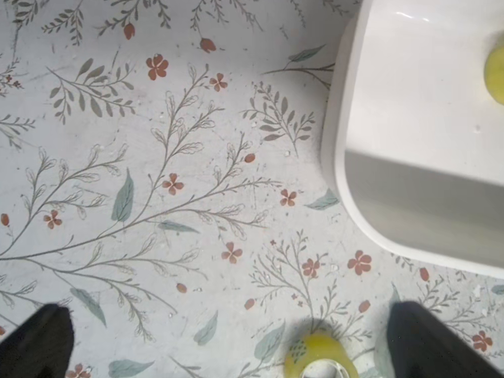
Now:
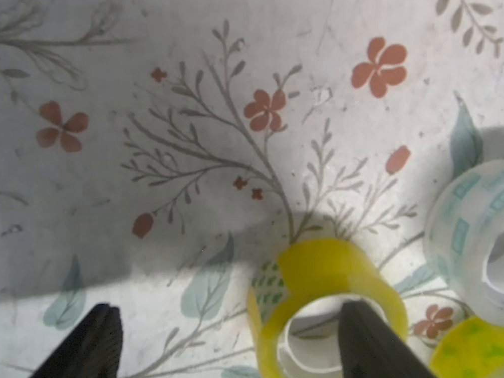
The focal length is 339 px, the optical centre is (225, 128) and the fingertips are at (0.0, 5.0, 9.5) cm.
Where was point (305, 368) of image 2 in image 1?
out of view
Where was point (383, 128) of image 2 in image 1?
[358, 289]
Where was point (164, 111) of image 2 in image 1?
[271, 257]
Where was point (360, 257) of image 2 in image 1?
[342, 350]
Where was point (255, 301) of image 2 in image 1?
[290, 357]
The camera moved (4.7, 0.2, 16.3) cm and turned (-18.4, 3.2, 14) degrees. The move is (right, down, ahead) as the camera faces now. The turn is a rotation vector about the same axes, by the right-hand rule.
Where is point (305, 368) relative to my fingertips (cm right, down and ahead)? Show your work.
Match in image 1: out of view, so can't triangulate
Depth ≈ 11.1 cm
Right of the camera ≈ 2.6 cm
Down from the camera ≈ 7.4 cm
From the fingertips = (right, down, depth) − fingertips = (2.6, 7.4, 11.1) − (0.0, 5.0, 9.5) = (2.6, 2.4, 1.6) cm
Would the fingertips close on that exact spot? no
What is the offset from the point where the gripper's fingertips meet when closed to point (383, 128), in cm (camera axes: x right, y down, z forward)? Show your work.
Match in image 1: (358, 289)
Lens distortion: small
With the camera's turn undone = (358, 289) rotated by (18.4, -3.2, -14) degrees = (346, 139)
Disparity in x = 346 − 383 = -37 px
Pixels from centre = 346 − 225 = 121 px
Depth = (focal length × move right − pixels from centre × move ahead) / disparity = (339 × 4.7 − 121 × 16.3) / (-37) = (1593.3 − 1972.3) / (-37) = -379 / (-37) = 10.2 cm
Right of the camera = (x − centre x) × depth / focal length = (383 − 225) × 10.2 / 339 = 4.8 cm
Down from the camera = (y − centre y) × depth / focal length = (128 − 128) × 10.2 / 339 = 0.0 cm
From the fingertips = (right, down, depth) − fingertips = (4.8, 0.0, 10.2) − (0.0, 5.0, 9.5) = (4.8, -5.0, 0.7) cm
Would the fingertips close on that exact spot? no
